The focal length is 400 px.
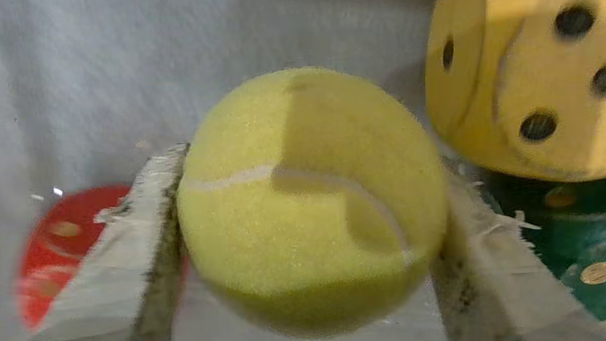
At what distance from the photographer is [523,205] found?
122mm

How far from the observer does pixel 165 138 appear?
0.157 metres

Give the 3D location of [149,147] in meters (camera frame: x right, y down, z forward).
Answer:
(-0.063, -0.010, 0.159)

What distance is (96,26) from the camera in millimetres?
141

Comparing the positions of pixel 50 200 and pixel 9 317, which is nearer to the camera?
pixel 50 200

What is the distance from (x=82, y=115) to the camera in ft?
0.506

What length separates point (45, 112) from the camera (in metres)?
0.154

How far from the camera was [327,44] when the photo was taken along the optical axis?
141 mm

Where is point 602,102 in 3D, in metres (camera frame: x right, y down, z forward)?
(0.065, -0.015, 0.094)

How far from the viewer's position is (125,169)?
16.4 cm

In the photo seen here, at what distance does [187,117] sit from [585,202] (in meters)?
0.129

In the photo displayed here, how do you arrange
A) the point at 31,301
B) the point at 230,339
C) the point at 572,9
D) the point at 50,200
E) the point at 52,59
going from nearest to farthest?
the point at 572,9 < the point at 31,301 < the point at 52,59 < the point at 50,200 < the point at 230,339

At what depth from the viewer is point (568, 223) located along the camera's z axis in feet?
0.368

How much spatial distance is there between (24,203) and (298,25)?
146 mm

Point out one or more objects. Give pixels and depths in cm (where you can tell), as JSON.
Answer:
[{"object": "tennis ball", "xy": [312, 198]}, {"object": "yellow die", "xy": [547, 80], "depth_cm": 9.3}, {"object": "green die", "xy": [585, 255], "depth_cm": 11.2}]

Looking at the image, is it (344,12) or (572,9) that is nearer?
(572,9)

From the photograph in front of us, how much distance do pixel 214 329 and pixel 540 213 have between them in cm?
15.4
